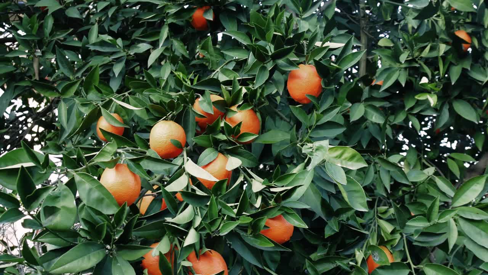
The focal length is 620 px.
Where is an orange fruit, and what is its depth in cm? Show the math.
Location: (121, 183)
Endpoints: (106, 168), (136, 199)
Apparent size = √((136 − 106)² + (199 − 168)²) = 43 px
Actual size ≈ 7.5 cm
Distance from the camera = focal length × actual size / apparent size = 620 × 7.5 / 43 = 108.1 cm
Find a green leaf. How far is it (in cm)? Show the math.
Location: (79, 258)
Endpoints: (48, 271), (104, 247)
Apparent size = √((104 − 48)² + (271 − 247)²) = 61 px
Actual size ≈ 9.6 cm
Distance from the camera = focal length × actual size / apparent size = 620 × 9.6 / 61 = 97.6 cm
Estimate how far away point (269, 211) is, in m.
1.089
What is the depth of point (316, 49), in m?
1.255
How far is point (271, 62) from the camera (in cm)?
121.3
